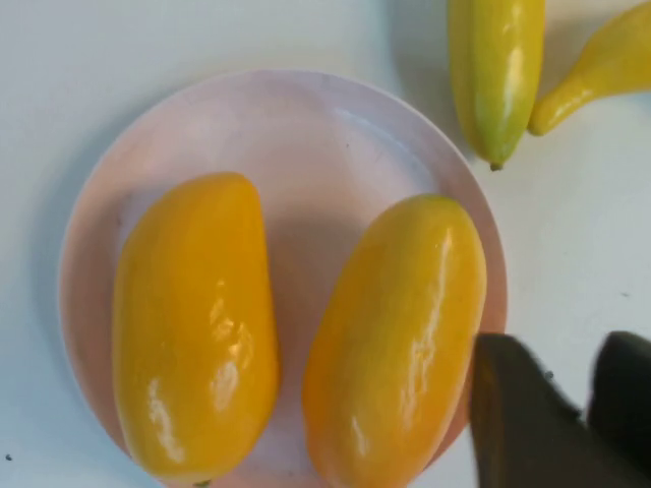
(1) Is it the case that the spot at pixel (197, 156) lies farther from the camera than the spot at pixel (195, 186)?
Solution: yes
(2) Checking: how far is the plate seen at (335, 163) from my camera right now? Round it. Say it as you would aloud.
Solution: twenty-eight centimetres
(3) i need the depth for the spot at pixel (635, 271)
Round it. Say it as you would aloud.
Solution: twenty-seven centimetres
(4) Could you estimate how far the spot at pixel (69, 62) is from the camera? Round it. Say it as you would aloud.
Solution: twenty-nine centimetres
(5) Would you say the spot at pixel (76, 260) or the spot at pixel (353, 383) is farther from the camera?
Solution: the spot at pixel (76, 260)
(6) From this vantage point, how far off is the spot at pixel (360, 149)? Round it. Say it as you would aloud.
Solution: twenty-eight centimetres
